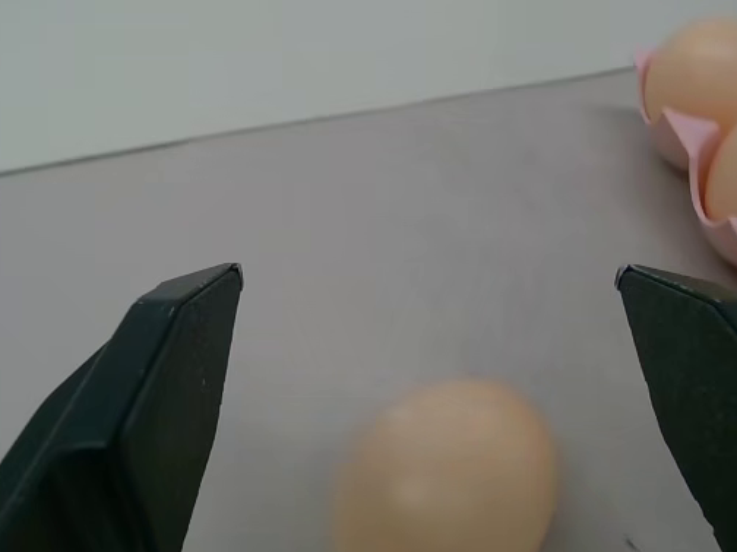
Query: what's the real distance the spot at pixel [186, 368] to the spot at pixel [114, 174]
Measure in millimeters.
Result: 158 mm.
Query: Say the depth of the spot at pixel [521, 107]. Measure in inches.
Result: 8.7 in.
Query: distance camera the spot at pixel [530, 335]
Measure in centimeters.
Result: 15.4 cm.
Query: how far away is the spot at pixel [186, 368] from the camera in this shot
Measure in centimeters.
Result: 7.5 cm.
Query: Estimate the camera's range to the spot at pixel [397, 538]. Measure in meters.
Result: 0.101 m.
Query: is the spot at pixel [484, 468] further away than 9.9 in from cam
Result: Nope.
